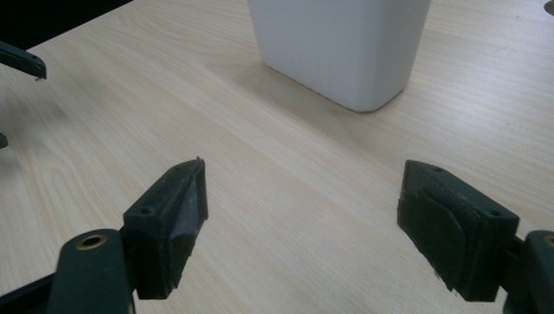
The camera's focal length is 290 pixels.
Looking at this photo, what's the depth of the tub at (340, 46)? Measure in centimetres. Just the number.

19.5

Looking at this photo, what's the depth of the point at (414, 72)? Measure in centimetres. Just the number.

25.4

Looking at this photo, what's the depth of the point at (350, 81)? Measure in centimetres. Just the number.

21.1

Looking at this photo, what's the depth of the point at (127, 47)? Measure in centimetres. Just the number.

37.1

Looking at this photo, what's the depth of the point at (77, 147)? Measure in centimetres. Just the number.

26.0

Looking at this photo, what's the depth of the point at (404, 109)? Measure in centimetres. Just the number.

22.8

